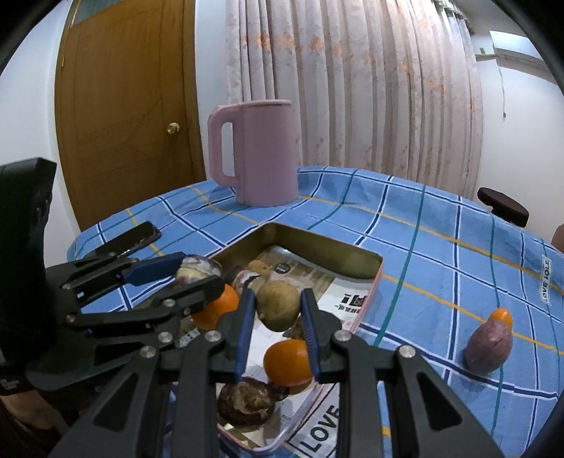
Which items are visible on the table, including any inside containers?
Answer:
A pink jug, a box, assorted round produce, and a dark flat object.
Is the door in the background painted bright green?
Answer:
No, the door in the background is brown.
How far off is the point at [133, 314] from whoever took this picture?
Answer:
I'd estimate 3.5 in.
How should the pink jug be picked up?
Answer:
It should be grasped securely by its handle and kept upright while it is lifted.
